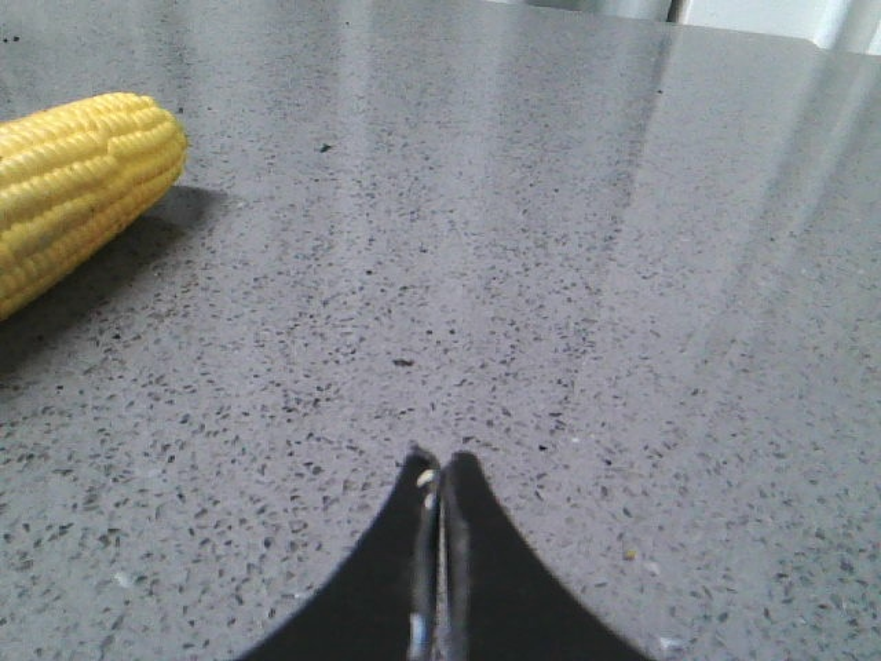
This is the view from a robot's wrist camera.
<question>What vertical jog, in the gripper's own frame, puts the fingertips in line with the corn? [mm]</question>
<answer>up by 42 mm</answer>
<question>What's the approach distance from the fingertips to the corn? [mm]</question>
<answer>111 mm</answer>
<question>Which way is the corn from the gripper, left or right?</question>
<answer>left</answer>
